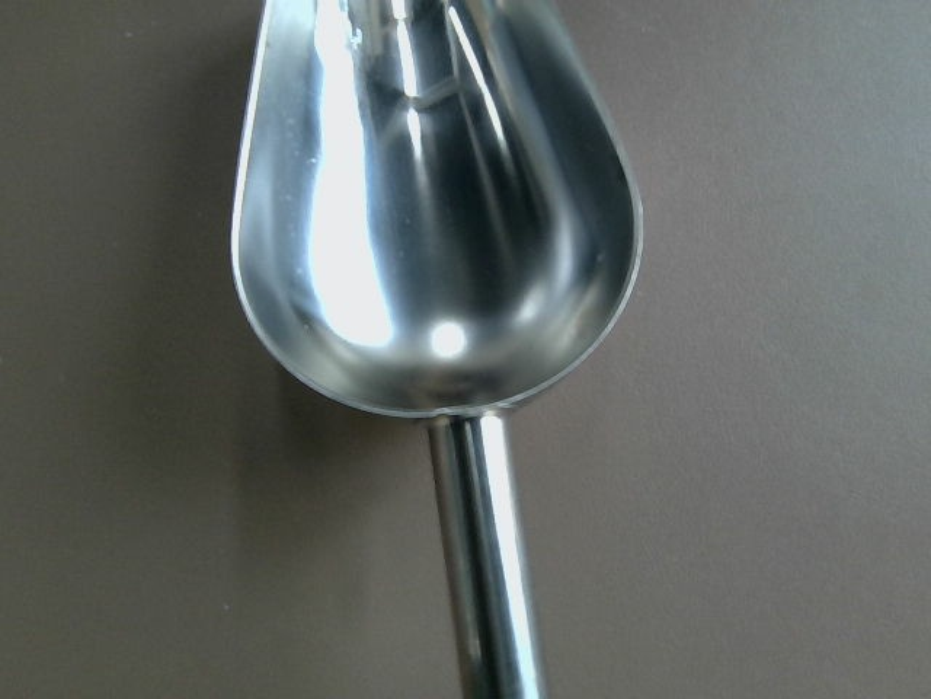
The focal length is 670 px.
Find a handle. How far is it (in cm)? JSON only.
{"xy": [499, 658], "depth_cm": 15.9}
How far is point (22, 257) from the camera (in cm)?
20.1
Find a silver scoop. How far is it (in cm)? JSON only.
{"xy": [438, 211], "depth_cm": 18.5}
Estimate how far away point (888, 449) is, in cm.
19.4
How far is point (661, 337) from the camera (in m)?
0.198
